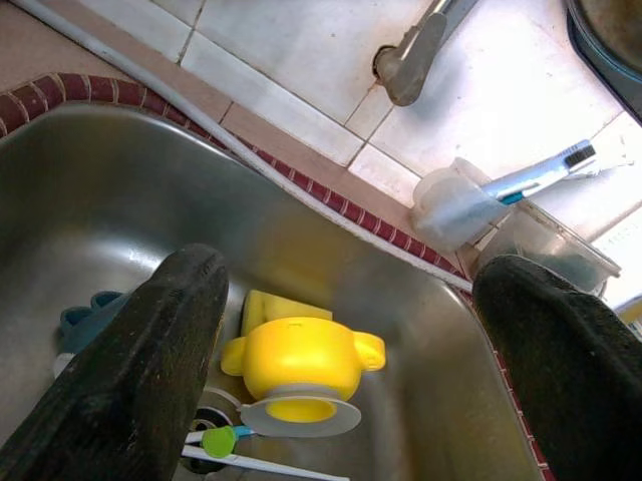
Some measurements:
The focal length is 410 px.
Guess how far the wall tap located at [413, 55] is from the lens. Report lengths in inches. No need to be exact. Number only.
Answer: 12
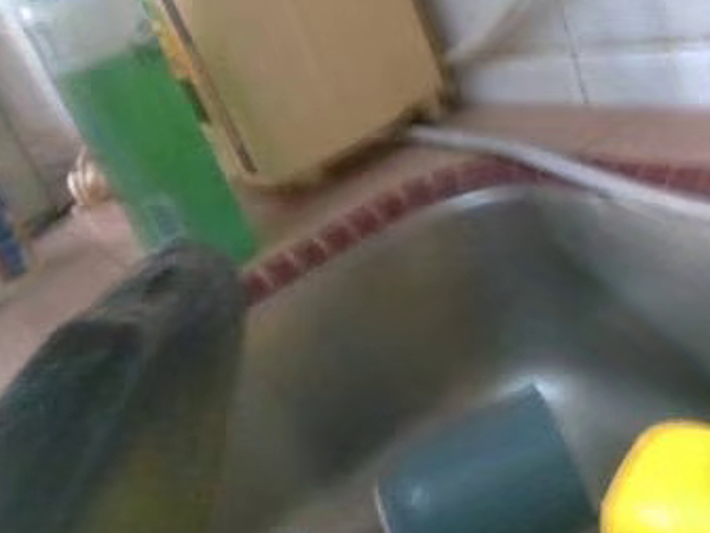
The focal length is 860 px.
Guess how far the point at [573, 11] is from the lens. Report lengths in inches. No need to be exact. Number only.
Answer: 19
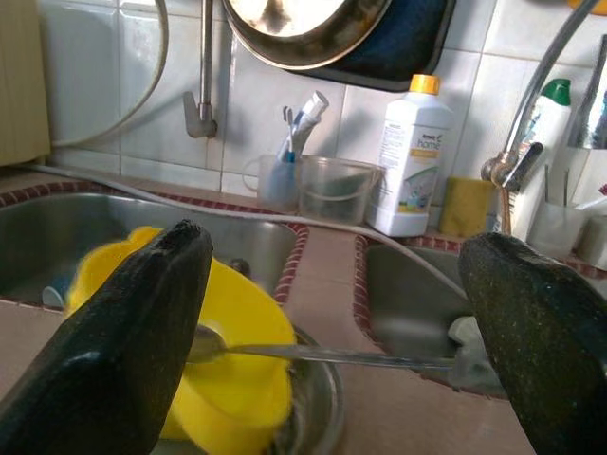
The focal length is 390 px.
Guess how far the point at [445, 328] is from the lens. Report lengths in inches. No need to be exact. Number only.
Answer: 23
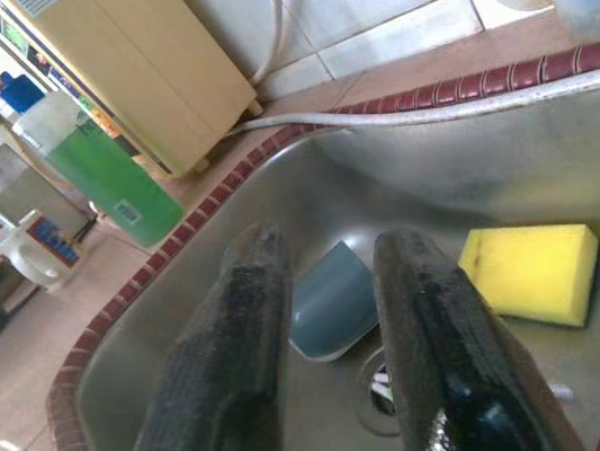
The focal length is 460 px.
Guess how far the grey-blue cup located at [331, 298] is from the lens. Report lengths in inches. No need to be exact. Number only.
Answer: 15
